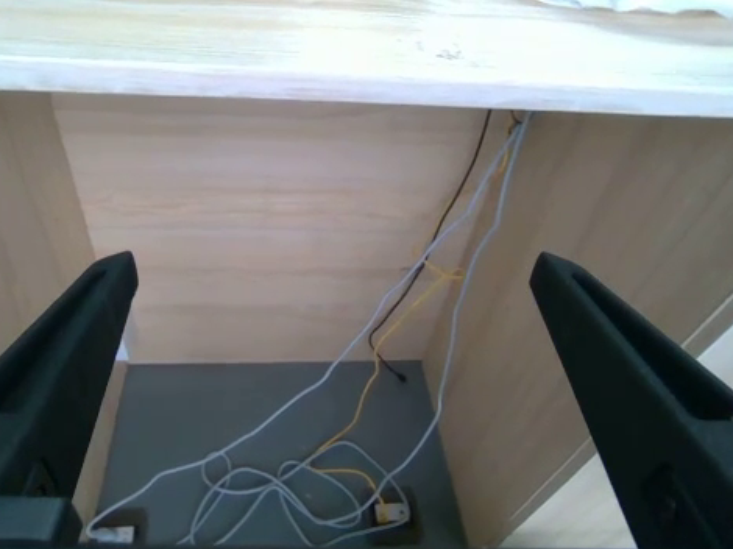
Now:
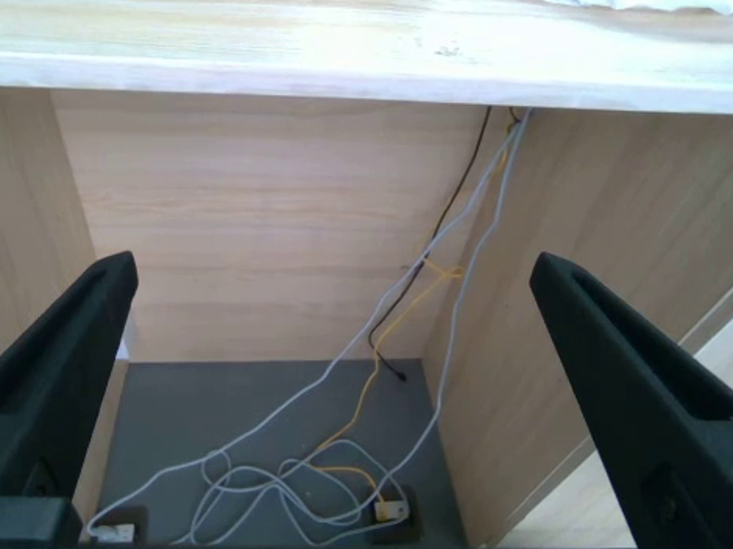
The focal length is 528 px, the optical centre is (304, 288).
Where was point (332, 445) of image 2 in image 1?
[333, 447]
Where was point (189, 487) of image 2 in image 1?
[189, 489]
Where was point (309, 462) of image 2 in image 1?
[309, 464]
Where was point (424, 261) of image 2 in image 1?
[425, 263]
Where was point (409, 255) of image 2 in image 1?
[410, 256]
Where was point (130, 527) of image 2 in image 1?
[130, 529]
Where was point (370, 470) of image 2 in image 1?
[370, 472]
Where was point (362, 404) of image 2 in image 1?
[362, 406]
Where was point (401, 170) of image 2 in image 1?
[402, 172]
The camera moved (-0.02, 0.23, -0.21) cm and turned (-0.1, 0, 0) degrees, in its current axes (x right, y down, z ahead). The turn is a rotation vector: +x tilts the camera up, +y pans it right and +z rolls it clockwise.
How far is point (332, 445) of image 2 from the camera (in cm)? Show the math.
Same point in image 1: (333, 447)
Lens distortion: small
Without the rotation = (333, 447) rotated by (0.1, 0, 0) degrees = (333, 446)
Shift in x = 333 - 332 = 1 px, too small to triangulate
Depth by eye ≈ 119.3 cm
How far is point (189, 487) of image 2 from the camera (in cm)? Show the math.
Same point in image 1: (189, 489)
Lens distortion: small
Without the rotation = (189, 489) rotated by (0.1, 0, 0) degrees = (189, 488)
Shift in y = 488 - 487 = 1 px, too small to triangulate
Depth by eye ≈ 111.6 cm
